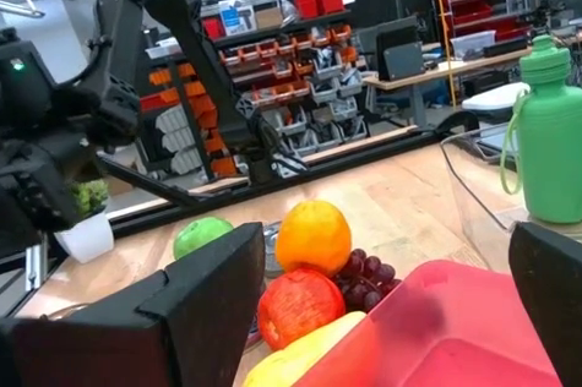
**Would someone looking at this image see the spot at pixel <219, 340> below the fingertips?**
Yes.

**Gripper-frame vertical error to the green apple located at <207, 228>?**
Down by 17.2 cm.

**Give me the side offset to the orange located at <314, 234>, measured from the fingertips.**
Left by 4.0 cm.

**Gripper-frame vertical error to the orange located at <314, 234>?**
Down by 11.8 cm.

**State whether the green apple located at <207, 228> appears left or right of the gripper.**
Left.

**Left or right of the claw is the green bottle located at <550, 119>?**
Right.

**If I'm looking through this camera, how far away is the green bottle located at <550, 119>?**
38.9 cm.

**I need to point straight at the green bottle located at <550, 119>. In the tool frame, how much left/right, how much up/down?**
Right by 18.8 cm, down by 3.4 cm.

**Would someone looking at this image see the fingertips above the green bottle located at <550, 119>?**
No.

